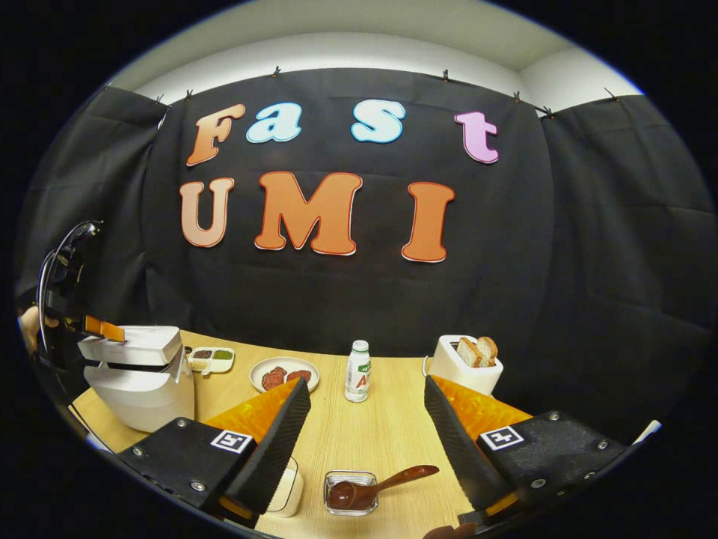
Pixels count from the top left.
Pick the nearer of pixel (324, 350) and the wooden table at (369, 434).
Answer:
wooden table at (369, 434)
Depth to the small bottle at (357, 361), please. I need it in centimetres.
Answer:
48.6
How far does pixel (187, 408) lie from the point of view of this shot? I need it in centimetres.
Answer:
31.0
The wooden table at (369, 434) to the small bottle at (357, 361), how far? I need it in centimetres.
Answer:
19.3
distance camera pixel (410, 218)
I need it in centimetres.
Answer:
76.7
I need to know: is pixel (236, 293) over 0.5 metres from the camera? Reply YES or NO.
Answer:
YES.
